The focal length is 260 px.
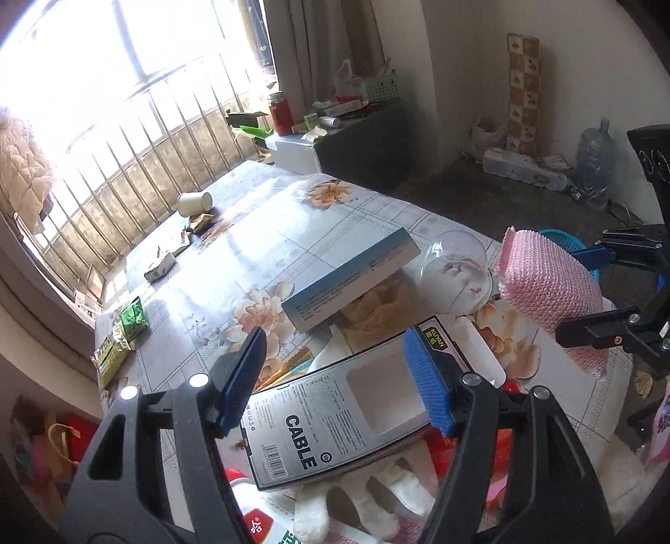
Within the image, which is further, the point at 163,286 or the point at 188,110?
the point at 188,110

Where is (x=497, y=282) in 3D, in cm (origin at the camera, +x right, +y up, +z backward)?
(17.8, -1.8, -24.5)

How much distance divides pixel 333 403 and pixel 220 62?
86.90 inches

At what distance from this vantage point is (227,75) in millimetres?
1439

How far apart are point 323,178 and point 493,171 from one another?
3.707ft

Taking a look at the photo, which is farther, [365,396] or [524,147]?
[524,147]

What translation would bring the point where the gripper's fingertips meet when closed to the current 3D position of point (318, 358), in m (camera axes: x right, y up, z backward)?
(-0.016, -0.048, -0.090)

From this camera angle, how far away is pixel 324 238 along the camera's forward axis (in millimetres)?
360

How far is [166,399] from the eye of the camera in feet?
0.212

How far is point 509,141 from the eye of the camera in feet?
3.604

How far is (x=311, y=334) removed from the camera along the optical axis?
0.265 m

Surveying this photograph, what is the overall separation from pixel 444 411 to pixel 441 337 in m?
0.139

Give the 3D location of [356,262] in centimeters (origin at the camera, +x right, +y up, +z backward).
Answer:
(1.7, 0.4, -22.1)

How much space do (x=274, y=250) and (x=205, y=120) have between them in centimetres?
187.2

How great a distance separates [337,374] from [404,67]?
1.329 metres

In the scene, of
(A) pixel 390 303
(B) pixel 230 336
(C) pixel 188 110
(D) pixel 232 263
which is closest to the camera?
(A) pixel 390 303

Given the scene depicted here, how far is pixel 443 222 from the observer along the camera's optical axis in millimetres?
326

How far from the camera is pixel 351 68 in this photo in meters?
0.882

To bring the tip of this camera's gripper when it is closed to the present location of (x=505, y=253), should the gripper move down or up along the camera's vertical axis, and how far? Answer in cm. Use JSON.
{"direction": "up", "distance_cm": 4.3}

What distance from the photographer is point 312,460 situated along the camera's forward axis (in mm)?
139

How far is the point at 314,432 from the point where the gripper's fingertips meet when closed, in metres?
0.088

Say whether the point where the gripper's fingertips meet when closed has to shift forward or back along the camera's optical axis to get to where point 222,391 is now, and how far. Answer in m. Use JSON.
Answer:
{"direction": "back", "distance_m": 0.059}

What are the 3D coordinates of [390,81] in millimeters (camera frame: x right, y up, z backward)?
(243, 844, -930)

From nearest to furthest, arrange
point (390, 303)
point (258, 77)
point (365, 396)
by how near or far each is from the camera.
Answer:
point (365, 396)
point (390, 303)
point (258, 77)

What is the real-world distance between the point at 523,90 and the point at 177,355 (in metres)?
1.617

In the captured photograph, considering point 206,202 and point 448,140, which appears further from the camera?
point 448,140

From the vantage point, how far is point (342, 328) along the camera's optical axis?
23.3cm
